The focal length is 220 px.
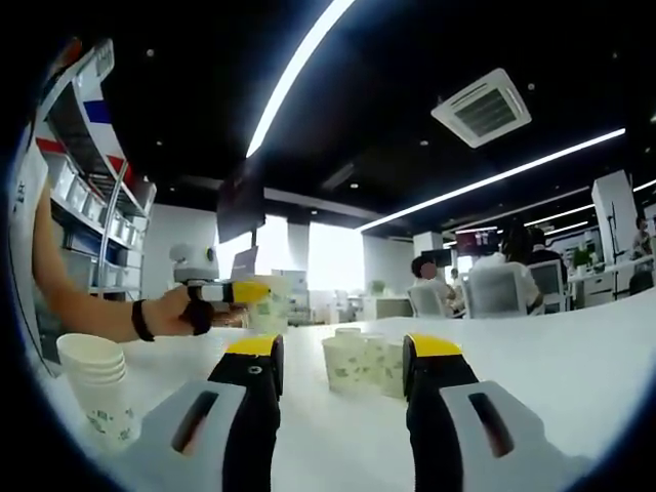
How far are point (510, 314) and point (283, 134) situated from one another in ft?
10.33

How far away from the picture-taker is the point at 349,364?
0.28m

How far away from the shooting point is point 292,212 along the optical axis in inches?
207.54

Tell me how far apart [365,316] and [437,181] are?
2.95 metres

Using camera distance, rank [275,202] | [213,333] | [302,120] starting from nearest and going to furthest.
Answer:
[213,333] < [302,120] < [275,202]

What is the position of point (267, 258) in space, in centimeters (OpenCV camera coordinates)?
(-165.2, 47.9, 474.4)

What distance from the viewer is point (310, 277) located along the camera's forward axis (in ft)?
17.07

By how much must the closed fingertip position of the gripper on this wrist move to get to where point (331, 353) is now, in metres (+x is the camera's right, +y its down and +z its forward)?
(-0.023, 0.113, 0.158)

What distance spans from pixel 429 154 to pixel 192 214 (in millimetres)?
4979

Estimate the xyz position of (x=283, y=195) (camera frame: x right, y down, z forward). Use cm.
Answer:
(-113.6, -85.8, 423.9)

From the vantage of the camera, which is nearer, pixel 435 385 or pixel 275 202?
pixel 435 385

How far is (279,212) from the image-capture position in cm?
513.1

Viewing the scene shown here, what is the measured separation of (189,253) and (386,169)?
3.58 m

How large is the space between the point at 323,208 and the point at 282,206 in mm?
973

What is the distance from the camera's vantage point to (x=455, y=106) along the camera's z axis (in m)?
1.60

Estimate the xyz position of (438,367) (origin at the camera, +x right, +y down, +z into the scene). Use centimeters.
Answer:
(4.2, 5.5, 7.3)

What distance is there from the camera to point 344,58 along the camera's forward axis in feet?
5.07

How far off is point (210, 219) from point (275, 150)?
8.469ft

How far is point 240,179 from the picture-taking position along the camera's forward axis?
0.97 metres

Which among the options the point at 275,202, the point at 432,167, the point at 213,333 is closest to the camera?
the point at 213,333

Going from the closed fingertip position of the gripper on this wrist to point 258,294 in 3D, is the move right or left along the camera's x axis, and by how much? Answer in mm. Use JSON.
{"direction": "left", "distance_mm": 110}

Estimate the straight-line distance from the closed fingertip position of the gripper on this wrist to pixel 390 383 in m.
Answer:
0.21

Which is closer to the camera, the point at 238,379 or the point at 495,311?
the point at 238,379

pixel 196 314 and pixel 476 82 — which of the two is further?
pixel 476 82

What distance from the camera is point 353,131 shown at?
2.66 meters

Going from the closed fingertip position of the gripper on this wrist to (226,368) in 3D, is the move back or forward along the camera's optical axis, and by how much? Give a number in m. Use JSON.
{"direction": "back", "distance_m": 0.056}

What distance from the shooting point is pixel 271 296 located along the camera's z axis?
0.847 feet
